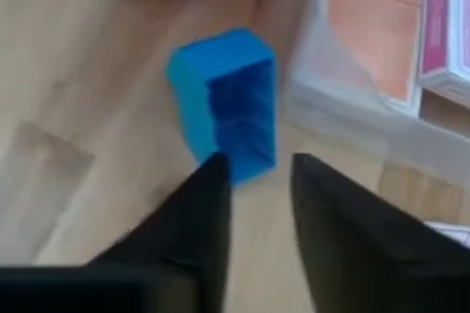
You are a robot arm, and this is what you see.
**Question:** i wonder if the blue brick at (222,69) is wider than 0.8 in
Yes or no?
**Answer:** Yes.

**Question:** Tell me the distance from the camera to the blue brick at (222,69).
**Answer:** 6.7 in.

